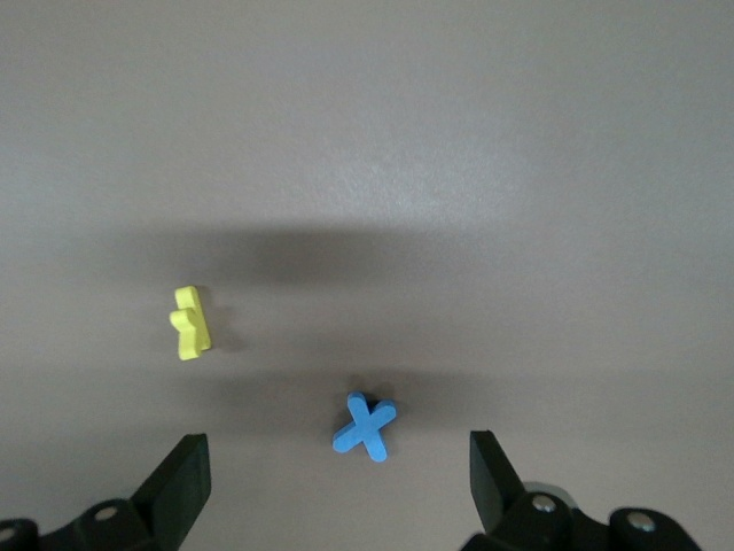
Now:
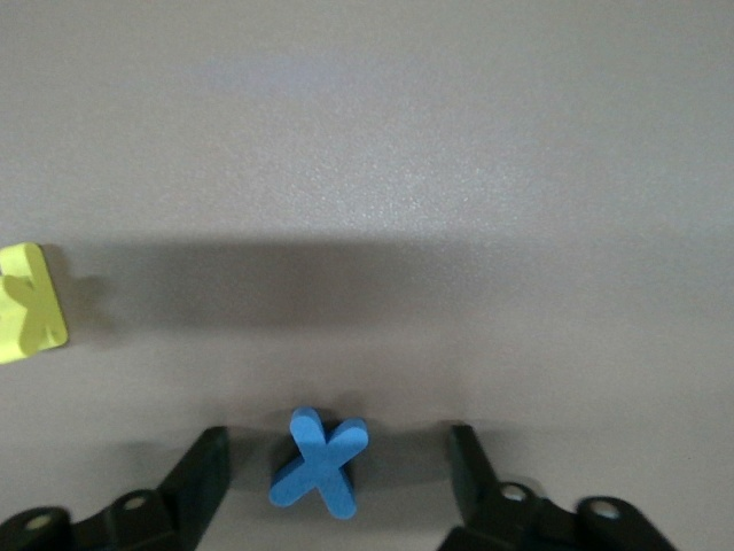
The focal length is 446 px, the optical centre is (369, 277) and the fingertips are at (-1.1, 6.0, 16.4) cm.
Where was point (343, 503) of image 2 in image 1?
[379, 452]
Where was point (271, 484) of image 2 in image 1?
[334, 438]
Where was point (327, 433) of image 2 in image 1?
[370, 408]
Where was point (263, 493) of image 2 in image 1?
[328, 443]
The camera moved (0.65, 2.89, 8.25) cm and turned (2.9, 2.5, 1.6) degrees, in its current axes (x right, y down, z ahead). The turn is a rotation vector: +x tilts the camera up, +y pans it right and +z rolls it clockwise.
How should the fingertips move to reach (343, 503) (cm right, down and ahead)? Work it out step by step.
In image 1: (379, 452)
Lens distortion: small
Corrected for the turn = (379, 452) rotated by (-2.9, -2.5, -1.6) degrees = (365, 478)
Disparity in y = 478 − 503 = -25 px
Pixels from centre = 478 − 277 = 201 px
Depth = (focal length × move down − pixels from centre × move ahead) / disparity = (446 × 2.89 − 201 × 8.25) / (-25) = (1288.94 − 1658.25) / (-25) = -369.31 / (-25) = 14.8 cm
Right of the camera = (x − centre x) × depth / focal length = (343 − 369) × 14.8 / 446 = -0.9 cm
Down from the camera = (y − centre y) × depth / focal length = (503 − 277) × 14.8 / 446 = 7.5 cm
Offset = (right, down, depth) − fingertips = (-0.9, 7.5, 14.8) − (-1.1, 6.0, 16.4) = (0.2, 1.5, -1.6) cm
Between the fingers? maybe
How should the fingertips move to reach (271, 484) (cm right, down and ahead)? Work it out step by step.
In image 1: (334, 438)
Lens distortion: small
Corrected for the turn = (334, 438) rotated by (-2.9, -2.5, -1.6) degrees = (318, 466)
Disparity in x = 318 − 271 = 47 px
Pixels from centre = 318 − 369 = -51 px
Depth = (focal length × move right − pixels from centre × move ahead) / disparity = (446 × 0.65 − (-51) × 8.25) / 47 = (289.9 − (-420.75)) / 47 = 710.65 / 47 = 15.1 cm
Right of the camera = (x − centre x) × depth / focal length = (271 − 369) × 15.1 / 446 = -3.3 cm
Down from the camera = (y − centre y) × depth / focal length = (484 − 277) × 15.1 / 446 = 7.0 cm
Offset = (right, down, depth) − fingertips = (-3.3, 7.0, 15.1) − (-1.1, 6.0, 16.4) = (-2.2, 1.0, -1.3) cm
Between the fingers? maybe
